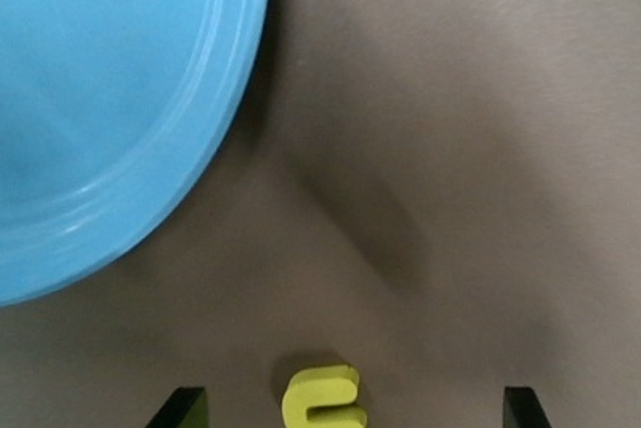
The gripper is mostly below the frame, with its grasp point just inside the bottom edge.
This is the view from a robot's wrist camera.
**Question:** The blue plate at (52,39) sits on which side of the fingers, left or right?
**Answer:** Left

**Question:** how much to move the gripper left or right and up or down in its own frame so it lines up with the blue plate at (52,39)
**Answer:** Left 0.081 m, up 0.098 m

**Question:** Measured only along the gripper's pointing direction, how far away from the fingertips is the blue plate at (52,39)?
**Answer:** 0.009 m

